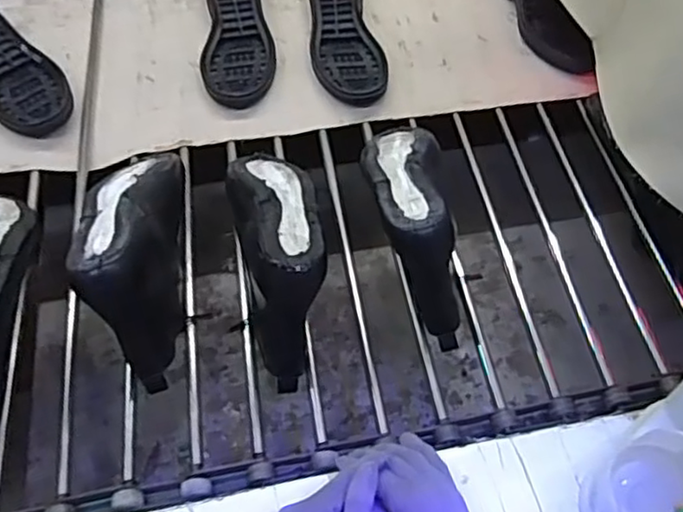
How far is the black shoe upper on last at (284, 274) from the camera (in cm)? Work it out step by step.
Edge pixels: (250, 156), (296, 391)
Physical size ≈ 24.4 cm
Apparent size = √((296 - 250)² + (391 - 156)²) = 239 px
Focal length ≈ 670 px
Distance from the camera = focal length · physical size / apparent size = 670 · 24.4 / 239 = 68.4 cm
